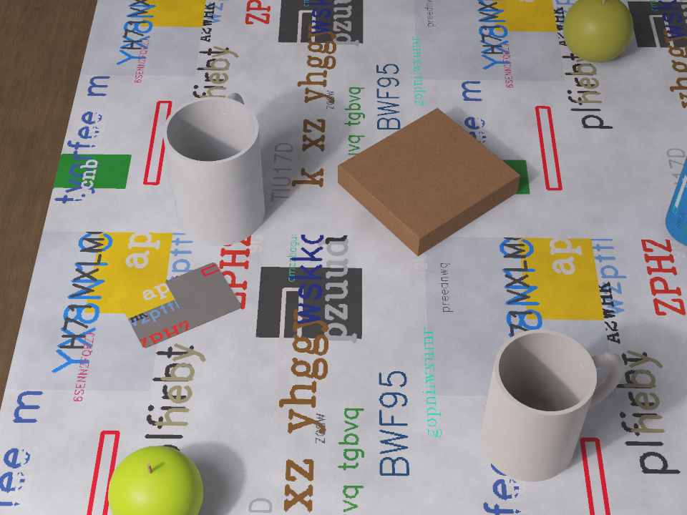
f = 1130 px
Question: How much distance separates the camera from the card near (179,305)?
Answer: about 0.917 m

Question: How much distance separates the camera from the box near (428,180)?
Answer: about 0.974 m

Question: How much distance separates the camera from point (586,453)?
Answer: about 0.834 m

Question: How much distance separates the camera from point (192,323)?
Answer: about 0.906 m

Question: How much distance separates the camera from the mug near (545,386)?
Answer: about 0.838 m

